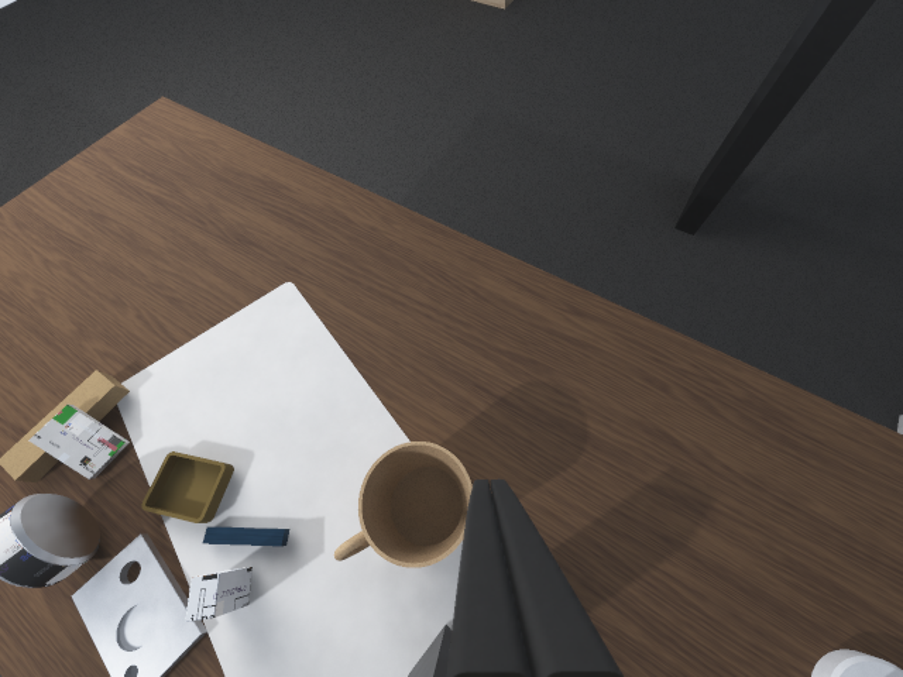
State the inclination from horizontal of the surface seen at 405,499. 0 deg
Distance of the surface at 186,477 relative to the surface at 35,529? 0.116 meters
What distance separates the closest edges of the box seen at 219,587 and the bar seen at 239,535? 0.020 meters
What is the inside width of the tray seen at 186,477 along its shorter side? 0.054 meters
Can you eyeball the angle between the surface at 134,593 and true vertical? 90 deg
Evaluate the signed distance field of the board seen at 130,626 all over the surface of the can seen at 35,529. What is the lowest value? 0.015 meters
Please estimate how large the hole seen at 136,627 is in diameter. 0.037 meters
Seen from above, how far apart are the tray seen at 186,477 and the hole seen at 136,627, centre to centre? 0.126 meters
